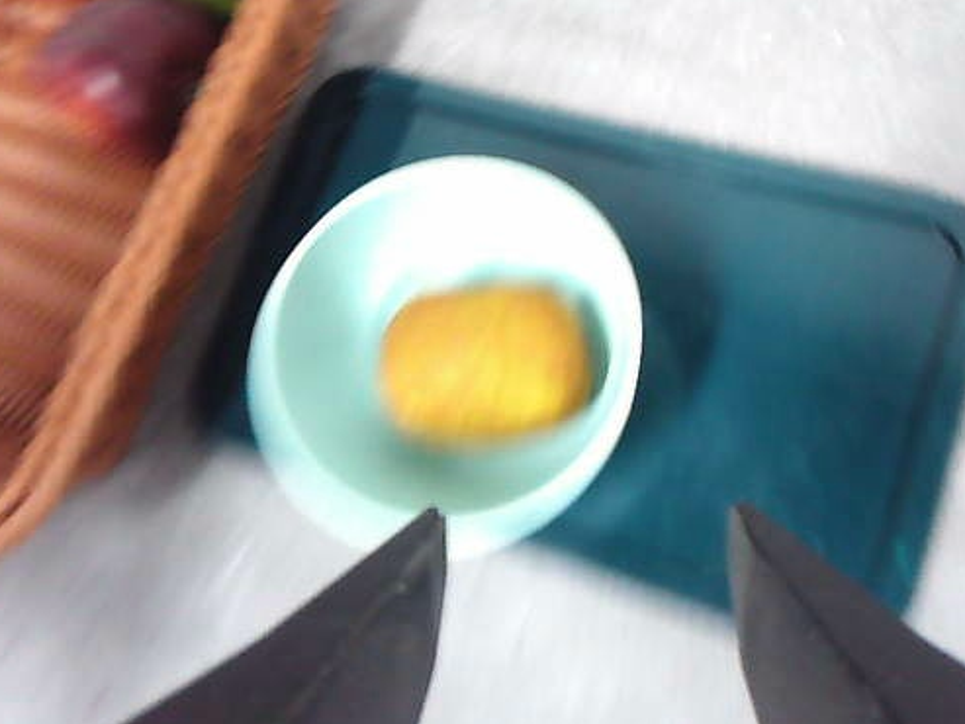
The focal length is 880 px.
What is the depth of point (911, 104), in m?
0.32
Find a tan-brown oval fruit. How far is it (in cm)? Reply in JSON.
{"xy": [486, 362], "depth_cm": 27.2}
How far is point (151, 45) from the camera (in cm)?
30.9
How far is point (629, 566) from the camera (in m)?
0.29
